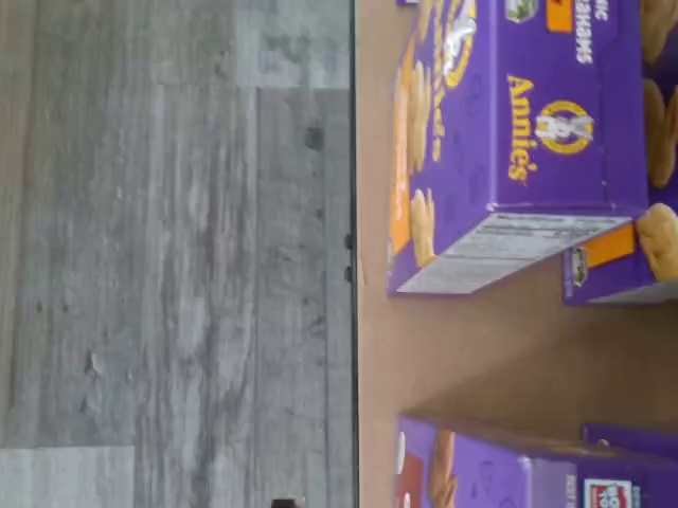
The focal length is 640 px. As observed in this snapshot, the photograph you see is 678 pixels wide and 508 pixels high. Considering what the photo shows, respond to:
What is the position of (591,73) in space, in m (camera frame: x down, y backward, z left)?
(-0.055, -0.186, -0.070)

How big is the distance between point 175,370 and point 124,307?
0.054 meters

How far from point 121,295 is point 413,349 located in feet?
0.654

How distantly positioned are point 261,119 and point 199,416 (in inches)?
8.26

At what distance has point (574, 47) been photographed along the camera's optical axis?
0.612 ft

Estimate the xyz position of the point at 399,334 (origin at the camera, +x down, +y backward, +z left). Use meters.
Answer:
(0.040, -0.371, -0.030)

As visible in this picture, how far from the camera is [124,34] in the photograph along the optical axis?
18.10 inches

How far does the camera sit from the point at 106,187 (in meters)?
0.438

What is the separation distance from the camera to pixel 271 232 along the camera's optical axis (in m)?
0.444

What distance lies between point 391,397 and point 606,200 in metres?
0.213

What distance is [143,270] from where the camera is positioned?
0.431 meters

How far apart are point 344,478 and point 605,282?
0.685ft

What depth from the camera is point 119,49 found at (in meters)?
0.457

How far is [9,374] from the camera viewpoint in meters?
0.412

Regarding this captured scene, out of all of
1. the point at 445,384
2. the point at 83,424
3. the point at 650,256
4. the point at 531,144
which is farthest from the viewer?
the point at 83,424

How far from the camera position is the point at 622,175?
182mm

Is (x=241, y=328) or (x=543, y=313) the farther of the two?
(x=241, y=328)

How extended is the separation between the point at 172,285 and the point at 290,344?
8.9cm

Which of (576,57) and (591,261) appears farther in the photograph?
(591,261)

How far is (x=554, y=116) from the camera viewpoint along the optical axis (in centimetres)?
18.3

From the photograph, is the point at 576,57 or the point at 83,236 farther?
the point at 83,236

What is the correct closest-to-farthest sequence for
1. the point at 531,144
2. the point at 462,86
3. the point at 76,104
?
the point at 531,144 → the point at 462,86 → the point at 76,104

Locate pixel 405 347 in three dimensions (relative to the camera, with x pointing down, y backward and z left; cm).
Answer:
(4.8, -37.0, -3.3)
